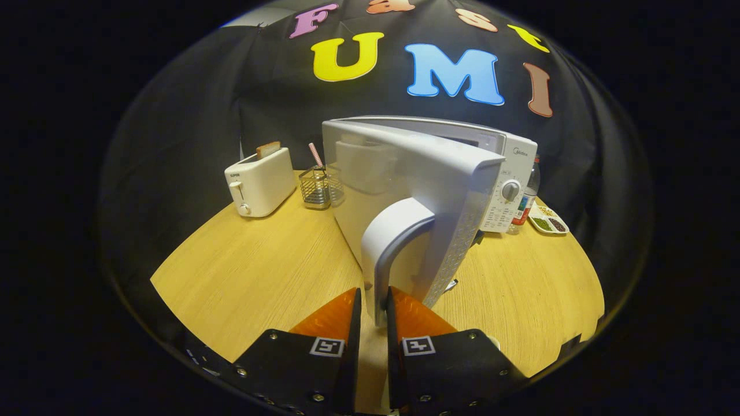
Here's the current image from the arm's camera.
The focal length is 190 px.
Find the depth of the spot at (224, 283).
Approximately 0.256 metres.
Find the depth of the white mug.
Not visible.
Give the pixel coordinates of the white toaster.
(260, 182)
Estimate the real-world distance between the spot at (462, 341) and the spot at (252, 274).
Approximately 0.364 metres.
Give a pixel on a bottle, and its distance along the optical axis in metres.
(527, 196), 0.318 metres
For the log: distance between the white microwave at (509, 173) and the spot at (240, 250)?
Approximately 0.585 metres.
